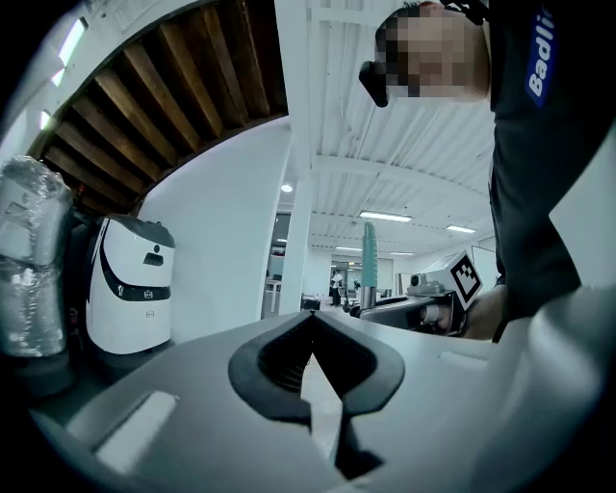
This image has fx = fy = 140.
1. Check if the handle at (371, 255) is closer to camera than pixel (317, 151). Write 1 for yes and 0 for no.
1
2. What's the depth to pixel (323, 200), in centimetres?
317.8 cm.
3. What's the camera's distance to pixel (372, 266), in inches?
7.5 in.
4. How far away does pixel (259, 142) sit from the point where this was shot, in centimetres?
131.1 cm.
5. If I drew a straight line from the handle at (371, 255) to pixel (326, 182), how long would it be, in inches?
102.5 in.
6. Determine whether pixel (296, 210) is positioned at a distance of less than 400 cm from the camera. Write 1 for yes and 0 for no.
1
